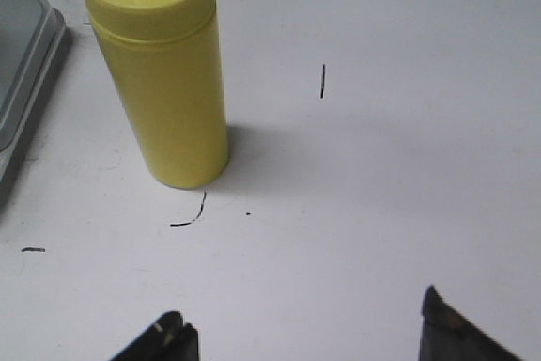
the bottle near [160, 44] left-right relation to gripper	left
the bottle vertical displacement from end effector boresight, wrist camera (centimeters)	up by 6.9
gripper advance needed to reach the bottle (centimeters)	13.8
